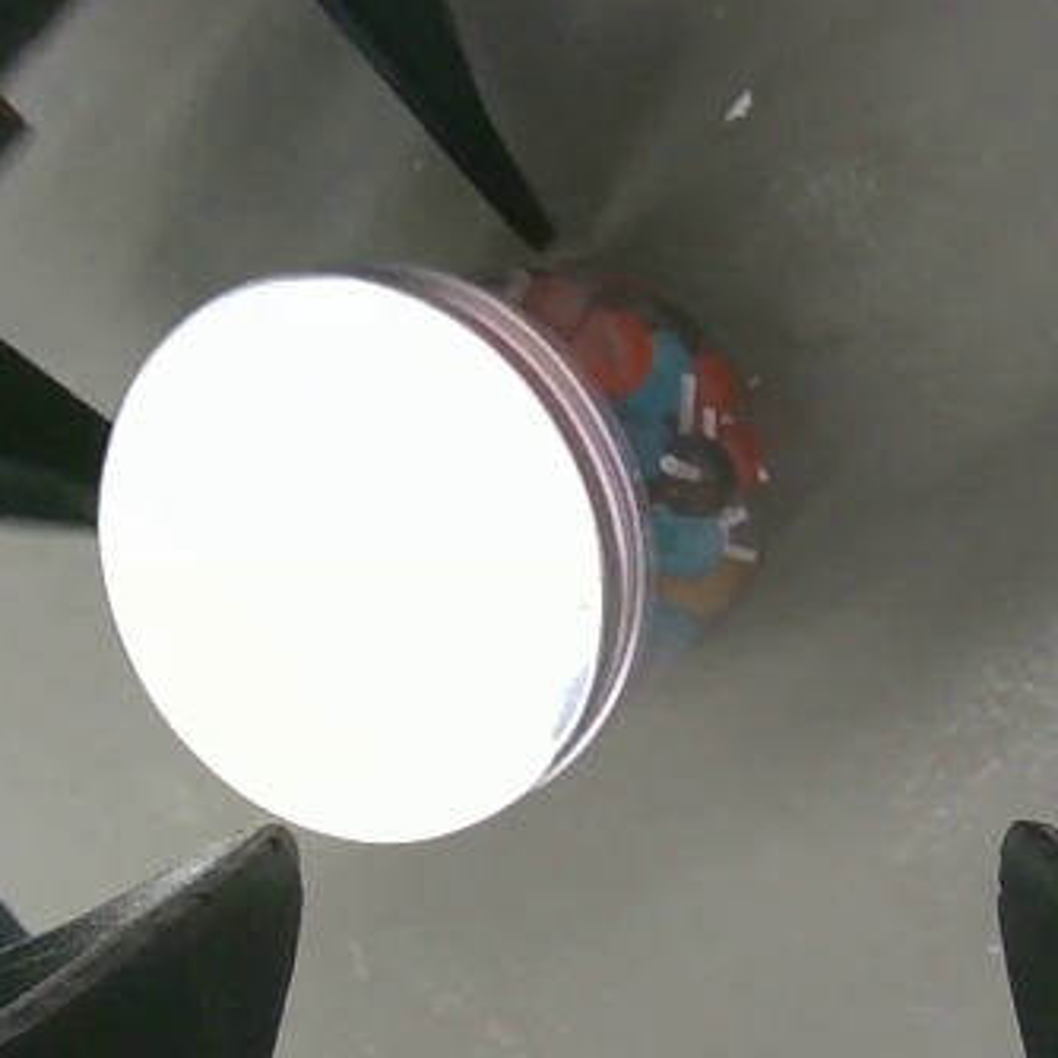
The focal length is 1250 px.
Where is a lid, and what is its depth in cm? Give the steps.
Location: (350, 527)
Edge pixels: (227, 297), (478, 819)
Size in the image = sqrt((478 - 227)**2 + (819 - 297)**2) = 579 px
Real size ~ 8.2 cm
Depth = focal length * real size / size in the image = 1250 * 8.2 / 579 = 17.7 cm
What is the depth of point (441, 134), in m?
0.208
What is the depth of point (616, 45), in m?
0.242
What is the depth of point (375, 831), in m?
0.190
